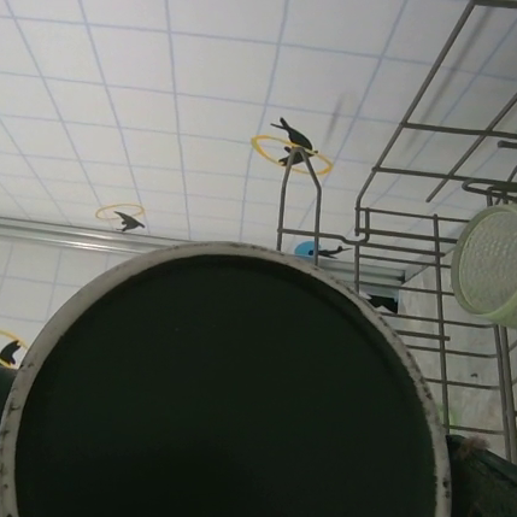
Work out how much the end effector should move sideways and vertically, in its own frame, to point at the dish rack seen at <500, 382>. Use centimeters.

It's 27.2 cm to the right and 18.7 cm down in the gripper's frame.

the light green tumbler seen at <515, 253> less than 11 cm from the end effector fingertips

No

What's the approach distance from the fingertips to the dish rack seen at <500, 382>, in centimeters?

It's 27.6 cm.

